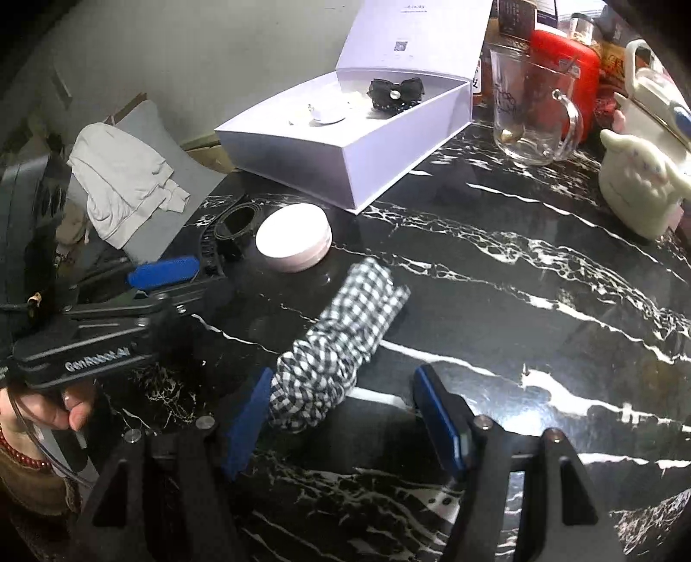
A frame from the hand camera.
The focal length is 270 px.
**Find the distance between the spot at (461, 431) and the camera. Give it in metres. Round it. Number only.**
0.07

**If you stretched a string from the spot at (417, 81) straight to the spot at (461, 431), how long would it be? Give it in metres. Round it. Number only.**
0.34

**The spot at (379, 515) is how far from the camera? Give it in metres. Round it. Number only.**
0.10

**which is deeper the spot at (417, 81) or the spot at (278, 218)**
spot at (417, 81)

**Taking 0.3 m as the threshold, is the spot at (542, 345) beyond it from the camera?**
No

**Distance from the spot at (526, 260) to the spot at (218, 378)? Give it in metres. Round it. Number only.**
0.22

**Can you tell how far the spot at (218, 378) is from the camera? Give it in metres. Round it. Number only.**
0.15

